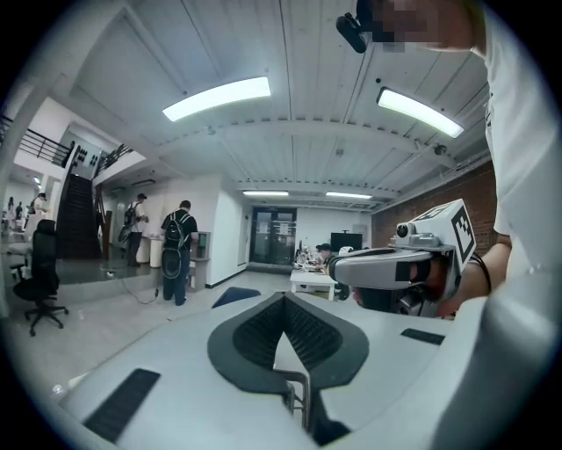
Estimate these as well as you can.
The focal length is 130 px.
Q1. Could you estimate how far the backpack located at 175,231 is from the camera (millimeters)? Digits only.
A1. 1764

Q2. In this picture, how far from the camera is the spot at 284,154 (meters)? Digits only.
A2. 2.403

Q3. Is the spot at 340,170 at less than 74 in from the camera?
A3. nope

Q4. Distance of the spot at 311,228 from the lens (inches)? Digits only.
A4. 192.7

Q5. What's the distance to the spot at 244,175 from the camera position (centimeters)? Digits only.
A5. 332.1

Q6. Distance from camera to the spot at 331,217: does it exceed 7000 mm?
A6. nope

